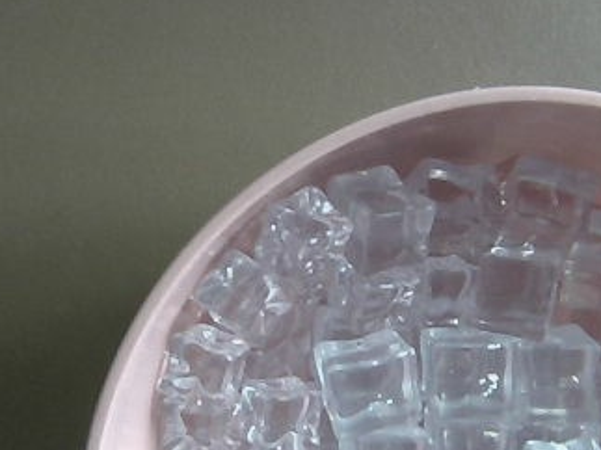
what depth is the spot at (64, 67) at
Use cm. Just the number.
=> 27.8
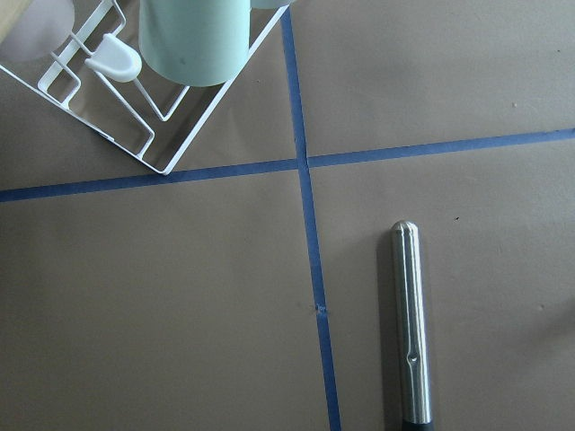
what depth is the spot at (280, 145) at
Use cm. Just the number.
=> 37.7
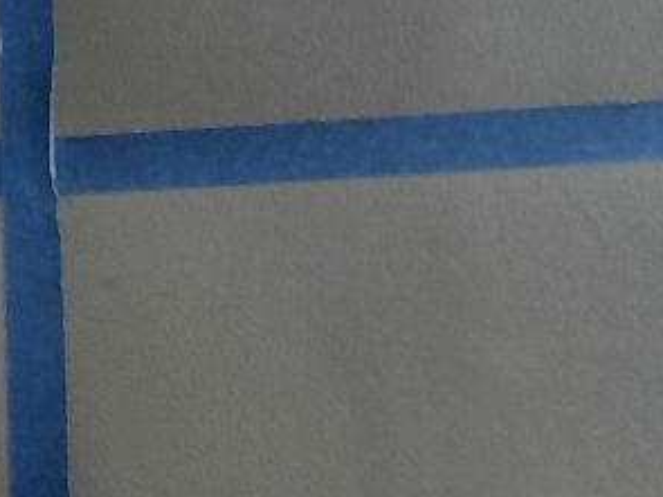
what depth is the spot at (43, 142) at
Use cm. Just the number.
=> 17.6
